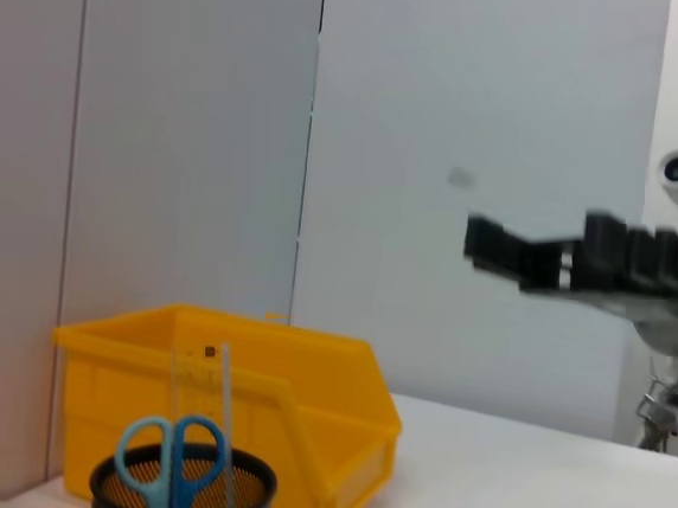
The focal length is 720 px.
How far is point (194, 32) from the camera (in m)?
0.65
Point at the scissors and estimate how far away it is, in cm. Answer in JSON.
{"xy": [170, 490], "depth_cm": 34.6}
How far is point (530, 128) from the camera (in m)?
0.83
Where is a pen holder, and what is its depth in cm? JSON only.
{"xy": [254, 481], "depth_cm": 35.9}
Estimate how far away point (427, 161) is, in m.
0.86
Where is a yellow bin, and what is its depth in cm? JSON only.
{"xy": [314, 412], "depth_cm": 57.5}
